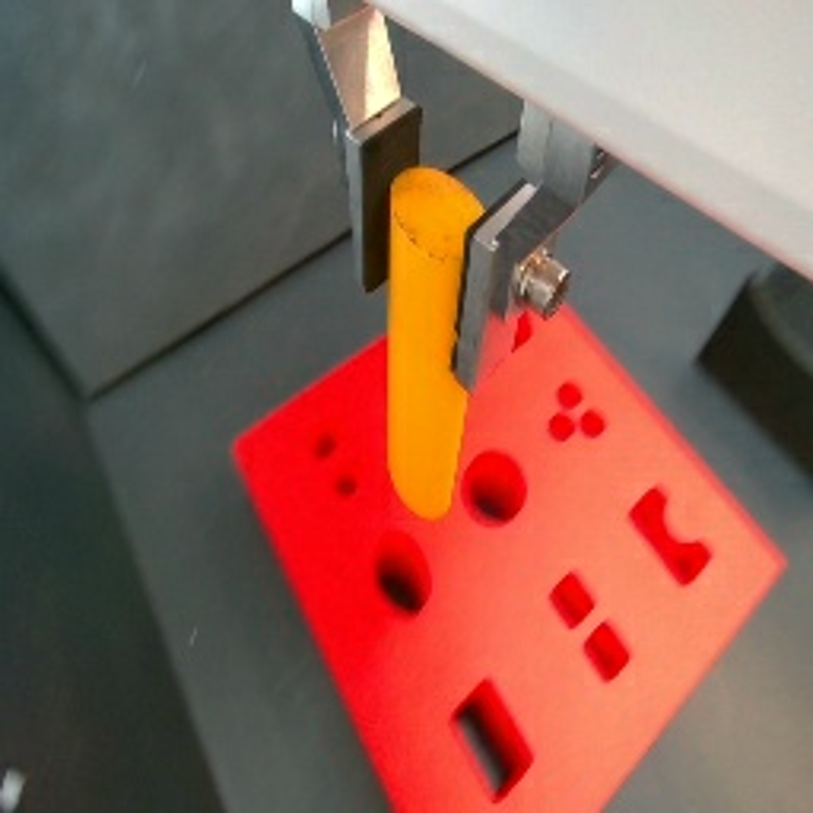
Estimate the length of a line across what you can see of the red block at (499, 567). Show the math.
Real size ≈ 23.2 cm
Endpoints: (337, 679), (682, 441)
Size in pixels = √((682 - 337)² + (679 - 441)²) = 419 px
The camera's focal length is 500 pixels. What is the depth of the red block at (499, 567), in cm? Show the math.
Depth = focal length · real size / size in pixels = 500 · 23.2 / 419 = 27.7 cm
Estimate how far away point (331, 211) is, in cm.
43.2
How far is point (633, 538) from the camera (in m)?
0.28
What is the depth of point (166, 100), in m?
0.36
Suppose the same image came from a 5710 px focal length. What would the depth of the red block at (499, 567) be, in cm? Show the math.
Depth = focal length · real size / size in pixels = 5710 · 23.2 / 419 = 316.2 cm
